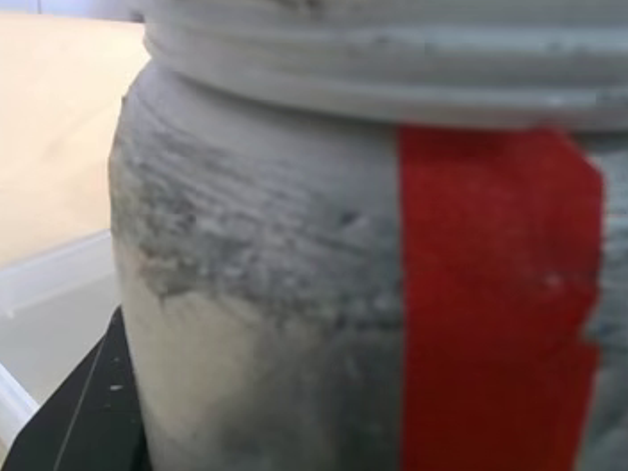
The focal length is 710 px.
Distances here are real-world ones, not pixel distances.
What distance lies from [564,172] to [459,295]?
0.041ft

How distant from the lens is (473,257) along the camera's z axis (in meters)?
0.054

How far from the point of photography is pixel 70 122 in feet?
1.335

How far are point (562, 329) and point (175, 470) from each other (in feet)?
0.111

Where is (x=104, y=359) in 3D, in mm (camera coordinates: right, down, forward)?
(-22, 13, 73)

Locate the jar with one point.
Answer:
(455, 348)

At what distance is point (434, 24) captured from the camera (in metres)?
0.051

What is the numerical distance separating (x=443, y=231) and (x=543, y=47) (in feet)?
0.050

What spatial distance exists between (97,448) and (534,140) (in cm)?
4.6

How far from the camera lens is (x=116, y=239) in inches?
2.43

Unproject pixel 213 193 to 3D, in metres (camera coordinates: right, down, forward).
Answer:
(-0.008, -0.003, 0.058)

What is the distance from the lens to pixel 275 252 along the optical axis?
0.186 feet

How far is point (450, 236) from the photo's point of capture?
0.054 metres

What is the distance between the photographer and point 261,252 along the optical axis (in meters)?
0.057

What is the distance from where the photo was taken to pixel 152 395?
0.195 ft
